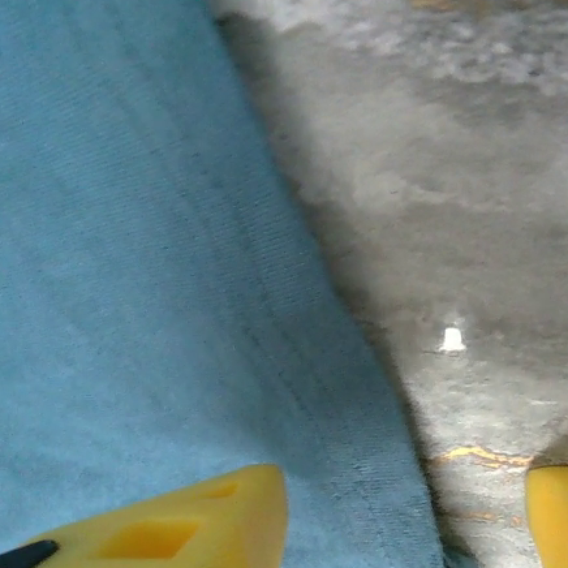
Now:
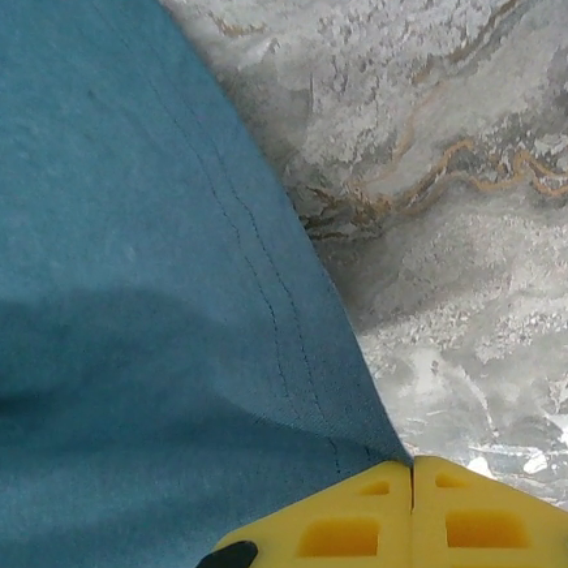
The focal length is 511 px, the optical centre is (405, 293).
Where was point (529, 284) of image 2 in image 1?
out of view
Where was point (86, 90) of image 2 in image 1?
out of view
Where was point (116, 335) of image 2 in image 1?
out of view
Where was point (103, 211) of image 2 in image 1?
out of view
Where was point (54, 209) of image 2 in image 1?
out of view
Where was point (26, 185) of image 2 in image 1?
out of view
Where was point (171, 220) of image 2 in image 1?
out of view
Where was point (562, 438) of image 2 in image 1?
out of view
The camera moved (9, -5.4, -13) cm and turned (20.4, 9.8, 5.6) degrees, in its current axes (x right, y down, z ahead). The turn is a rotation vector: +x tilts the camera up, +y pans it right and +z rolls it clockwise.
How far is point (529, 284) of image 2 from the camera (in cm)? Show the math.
Same point in image 1: out of view, so can't triangulate
Depth ≈ 18.0 cm
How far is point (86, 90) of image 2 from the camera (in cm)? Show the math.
Same point in image 1: out of view, so can't triangulate
Depth ≈ 17.7 cm
